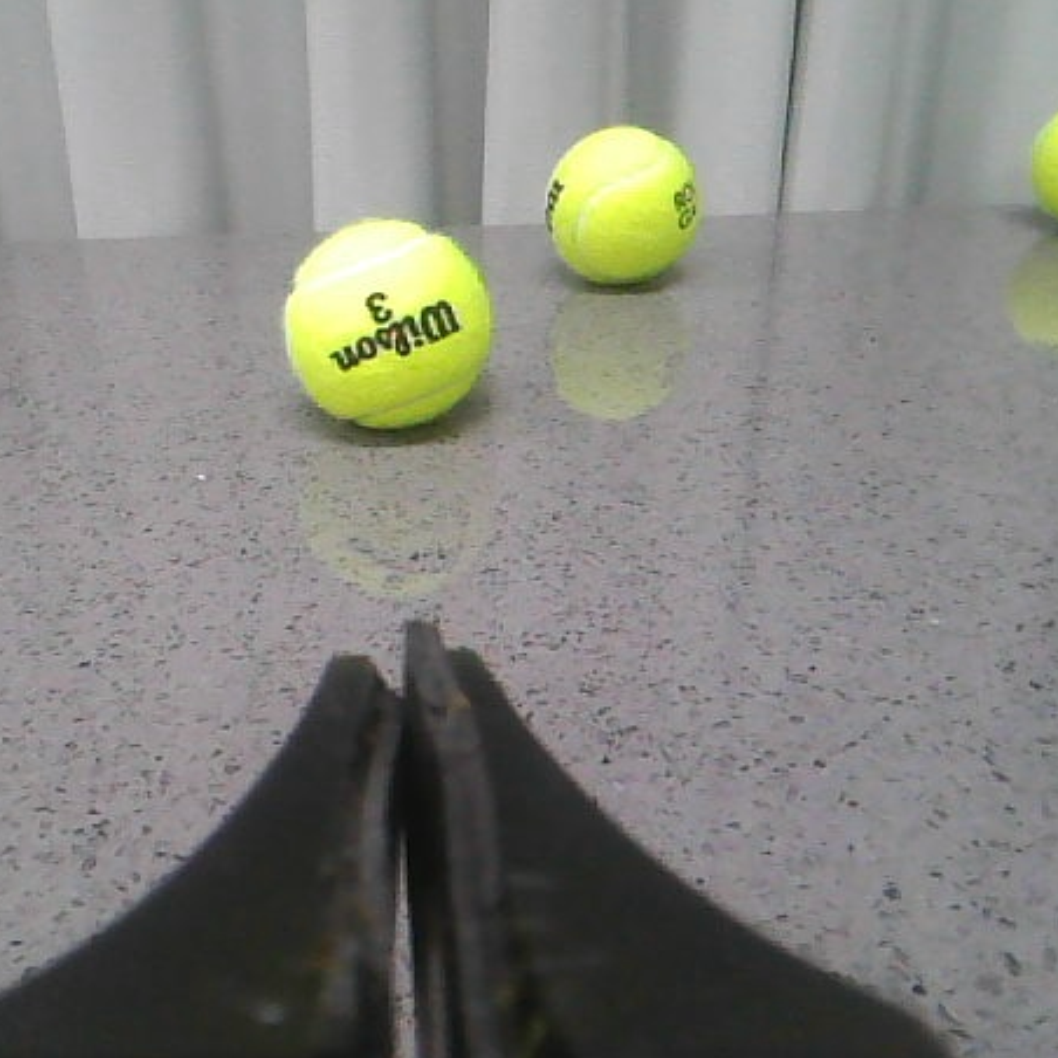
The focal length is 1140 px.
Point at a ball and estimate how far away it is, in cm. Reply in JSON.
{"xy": [621, 193], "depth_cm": 49.6}
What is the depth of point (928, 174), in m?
0.654
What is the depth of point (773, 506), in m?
0.327
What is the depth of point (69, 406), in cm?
43.6
